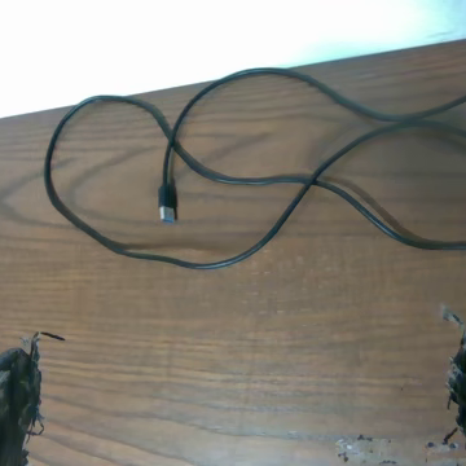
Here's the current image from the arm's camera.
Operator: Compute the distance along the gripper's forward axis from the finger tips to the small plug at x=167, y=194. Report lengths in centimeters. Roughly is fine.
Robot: 28
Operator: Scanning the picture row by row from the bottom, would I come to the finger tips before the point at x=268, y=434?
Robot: no
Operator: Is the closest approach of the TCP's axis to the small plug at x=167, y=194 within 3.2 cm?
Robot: no
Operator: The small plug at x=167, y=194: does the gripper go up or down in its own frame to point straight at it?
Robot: down
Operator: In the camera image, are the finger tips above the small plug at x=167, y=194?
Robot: no
